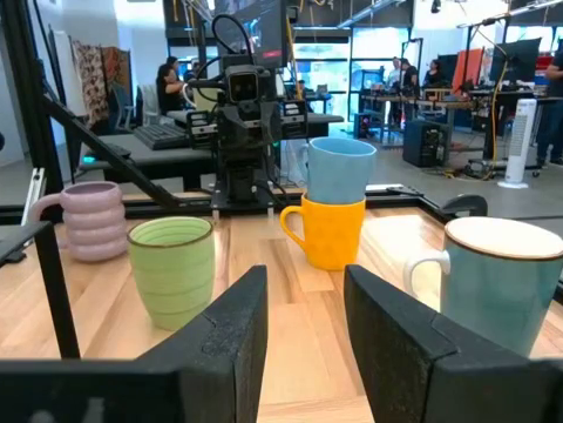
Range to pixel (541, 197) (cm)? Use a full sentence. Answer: Measured from the camera, pixel (541, 197) is 377 cm away.
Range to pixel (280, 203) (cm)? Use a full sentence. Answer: Measured from the camera, pixel (280, 203) is 78 cm away.
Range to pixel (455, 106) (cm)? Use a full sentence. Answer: Measured from the camera, pixel (455, 106) is 464 cm away.
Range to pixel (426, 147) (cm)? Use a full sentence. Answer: Measured from the camera, pixel (426, 147) is 487 cm away.
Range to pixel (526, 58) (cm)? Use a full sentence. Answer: Measured from the camera, pixel (526, 58) is 432 cm away.
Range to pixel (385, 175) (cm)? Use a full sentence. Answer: Measured from the camera, pixel (385, 175) is 469 cm away.
